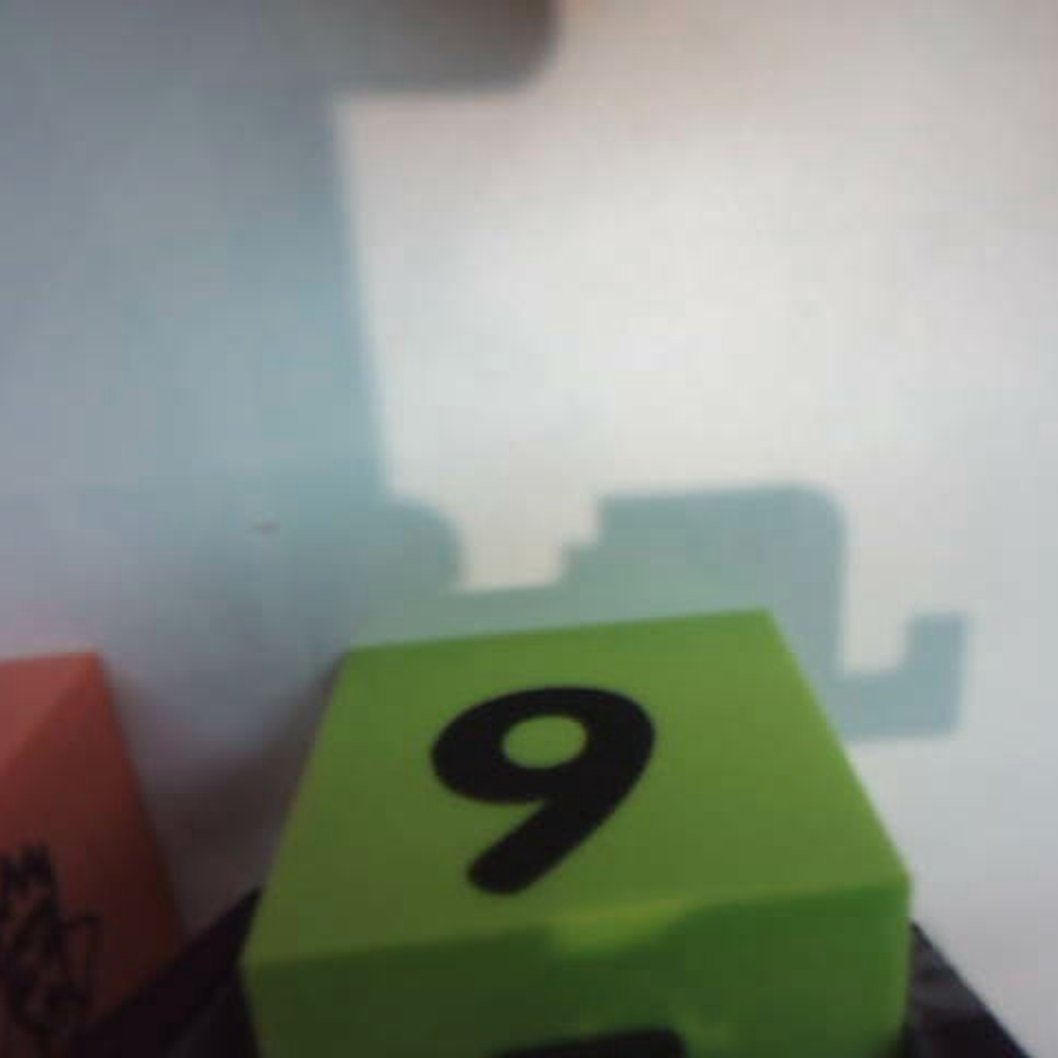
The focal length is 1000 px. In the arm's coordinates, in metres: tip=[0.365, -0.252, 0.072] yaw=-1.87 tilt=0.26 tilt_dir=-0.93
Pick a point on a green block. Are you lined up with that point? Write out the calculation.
Green block: pixel (585, 843)
Going straight down, the gripper lands at: (556, 752)
Gap right in the picture ≈ 0.002 m
Gap up in the picture ≈ 0.015 m (as if seen from straight overhead; perspective puts the point's pixel below the landing spot)
Picture right, in the arm's axes = (cos(yaw), sin(yaw)) = (cos(-1.87), sin(-1.87)) = (-0.295, -0.956)
Picture up, in the arm's axes = (-sin(yaw), cos(yaw)) = (0.956, -0.295)
Move = gap right * picture right + gap up * picture up = 0.002 * (-0.295, -0.956) + 0.015 * (0.956, -0.295) = (0.014, -0.006) m
New position = tip + move = (0.365, -0.252) + (0.014, -0.006) = (0.379, -0.258) m
Length of the move = sqrt(0.014^2 + (-0.006)^2) = 0.015 m
Lined up (within 0.02 m)? 0.015 < 0.02, so yes
